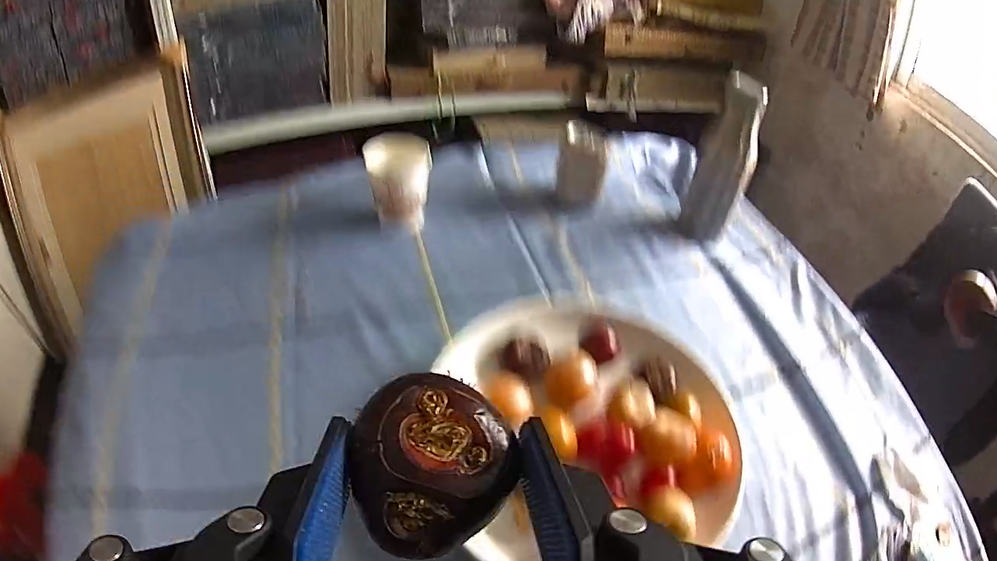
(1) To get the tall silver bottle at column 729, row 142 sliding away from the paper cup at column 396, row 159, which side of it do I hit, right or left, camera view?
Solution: left
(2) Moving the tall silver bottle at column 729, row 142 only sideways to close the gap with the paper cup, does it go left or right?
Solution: left
